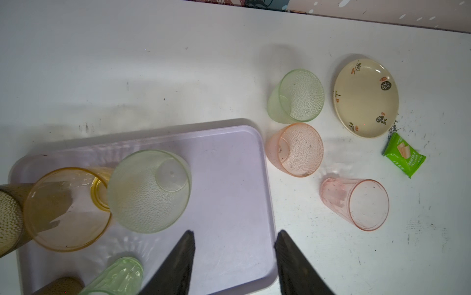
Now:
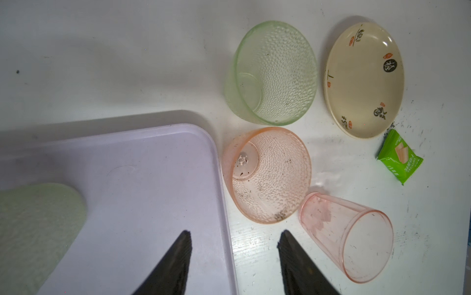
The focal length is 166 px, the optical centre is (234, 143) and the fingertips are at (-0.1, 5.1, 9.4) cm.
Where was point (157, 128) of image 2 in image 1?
[229, 128]
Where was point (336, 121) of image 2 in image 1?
[344, 125]
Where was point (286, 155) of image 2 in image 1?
[308, 143]
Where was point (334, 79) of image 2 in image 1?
[341, 96]
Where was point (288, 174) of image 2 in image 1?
[309, 155]
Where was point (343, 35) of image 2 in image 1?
[346, 67]
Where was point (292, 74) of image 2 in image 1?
[309, 95]
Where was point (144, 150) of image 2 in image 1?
[221, 141]
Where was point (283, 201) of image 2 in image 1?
[307, 169]
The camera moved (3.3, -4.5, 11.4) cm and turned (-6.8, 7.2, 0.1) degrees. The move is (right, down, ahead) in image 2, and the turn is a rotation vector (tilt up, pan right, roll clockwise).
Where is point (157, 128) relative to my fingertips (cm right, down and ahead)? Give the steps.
In image 1: (229, 128)
Lens distortion: small
Corrected for the turn = (229, 128) rotated by (6.8, -7.2, -0.1) degrees = (208, 108)
Shift in x = 208 - 157 = 51 px
Pixels from centre = 208 - 234 = -26 px
Depth = (focal length * move right - pixels from centre * move ahead) / shift = (166 * 3.3 - (-26) * 11.4) / 51 = (547.8 - (-296.4)) / 51 = 844.2 / 51 = 16.6 cm
Right of the camera = (x - centre x) * depth / focal length = (157 - 234) * 16.6 / 166 = -7.7 cm
Down from the camera = (y - centre y) * depth / focal length = (128 - 143) * 16.6 / 166 = -1.5 cm
Offset = (right, down, depth) - fingertips = (-7.7, -1.5, 16.6) - (-0.1, 5.1, 9.4) = (-7.6, -6.6, 7.2) cm
Between the fingers? no
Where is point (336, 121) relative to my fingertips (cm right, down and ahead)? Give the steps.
In image 1: (344, 125)
Lens distortion: small
Corrected for the turn = (344, 125) rotated by (6.8, -7.2, -0.1) degrees = (318, 107)
Shift in x = 318 - 336 = -18 px
Pixels from centre = 318 - 234 = 84 px
Depth = (focal length * move right - pixels from centre * move ahead) / shift = (166 * 3.3 - 84 * 11.4) / (-18) = (547.8 - 957.6) / (-18) = -409.8 / (-18) = 22.8 cm
Right of the camera = (x - centre x) * depth / focal length = (336 - 234) * 22.8 / 166 = 14.0 cm
Down from the camera = (y - centre y) * depth / focal length = (121 - 143) * 22.8 / 166 = -3.0 cm
Offset = (right, down, depth) - fingertips = (14.0, -3.0, 22.8) - (-0.1, 5.1, 9.4) = (14.1, -8.1, 13.4) cm
Between the fingers? no
